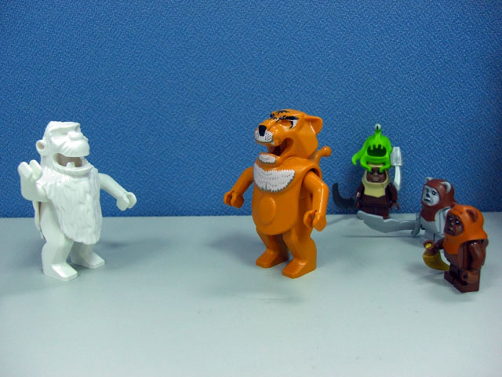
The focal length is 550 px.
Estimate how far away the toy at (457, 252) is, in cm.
23.7
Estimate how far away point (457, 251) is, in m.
0.226
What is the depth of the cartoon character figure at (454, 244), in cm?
23.7
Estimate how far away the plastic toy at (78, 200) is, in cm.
25.1
